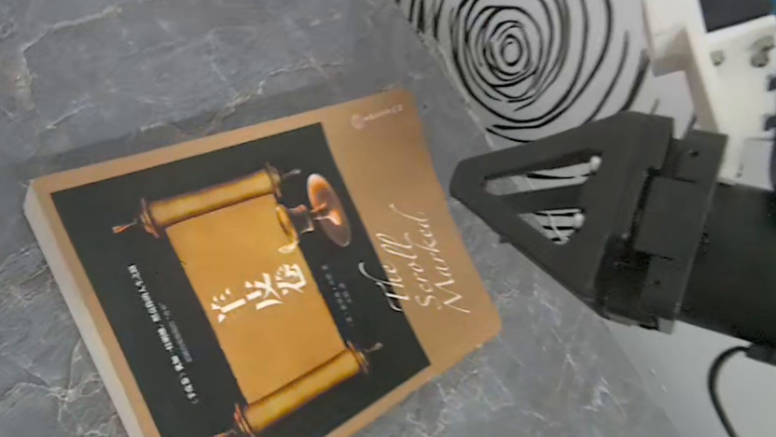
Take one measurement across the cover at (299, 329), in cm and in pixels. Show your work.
Real size: about 14.5 cm
Endpoints: (210, 138), (349, 434)
Size in pixels = sqrt((349 - 210)^2 + (434 - 138)^2) = 327 px
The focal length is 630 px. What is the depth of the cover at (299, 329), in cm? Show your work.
Depth = focal length * real size / size in pixels = 630 * 14.5 / 327 = 27.9 cm
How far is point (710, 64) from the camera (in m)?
0.253
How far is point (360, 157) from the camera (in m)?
0.342
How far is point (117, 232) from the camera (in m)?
0.259
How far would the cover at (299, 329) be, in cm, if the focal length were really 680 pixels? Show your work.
Depth = focal length * real size / size in pixels = 680 * 14.5 / 327 = 30.2 cm
